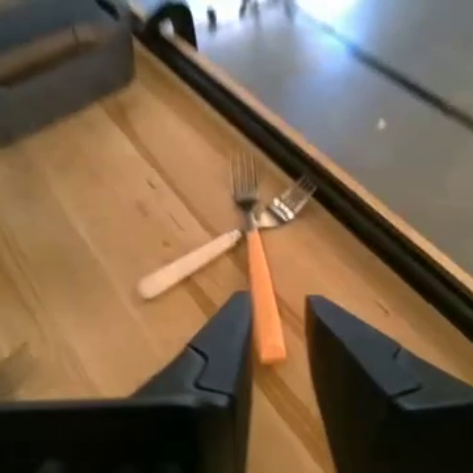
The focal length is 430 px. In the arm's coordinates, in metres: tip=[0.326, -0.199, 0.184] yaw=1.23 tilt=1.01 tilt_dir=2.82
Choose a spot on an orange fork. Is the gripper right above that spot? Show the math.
Orange fork: at (262, 296)
Where the gripper would land: (273, 458)
Error right in the picture: about -0.005 m
Error up in the picture: about 0.106 m
Picture right, in the arm's axes = (cos(yaw), sin(yaw)) = (cos(1.23), sin(1.23)) = (0.334, 0.942)
Picture up, in the arm's axes = (-sin(yaw), cos(yaw)) = (-0.942, 0.334)
Move = error right * picture right + error up * picture up = -0.005 * (0.334, 0.942) + 0.106 * (-0.942, 0.334) = (-0.102, 0.031) m
Goal = tip + move = (0.326, -0.199) + (-0.102, 0.031) = (0.224, -0.168) m
Length of the move = sqrt((-0.102)^2 + 0.031^2) = 0.107 m
Lined up (within 0.02 m)? 0.107 >= 0.02, so no
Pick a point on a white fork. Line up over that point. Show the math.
White fork: at (201, 263)
Where the gripper would land: (273, 458)
Error right in the picture: about -0.053 m
Error up in the picture: about 0.141 m
Picture right, in the arm's axes = (cos(yaw), sin(yaw)) = (cos(1.23), sin(1.23)) = (0.334, 0.942)
Picture up, in the arm's axes = (-sin(yaw), cos(yaw)) = (-0.942, 0.334)
Move = error right * picture right + error up * picture up = -0.053 * (0.334, 0.942) + 0.141 * (-0.942, 0.334) = (-0.151, -0.003) m
Goal = tip + move = (0.326, -0.199) + (-0.151, -0.003) = (0.175, -0.202) m
Length of the move = sqrt((-0.151)^2 + (-0.003)^2) = 0.151 m
Lined up to begin with (within 0.02 m)? 0.151 >= 0.02, so no
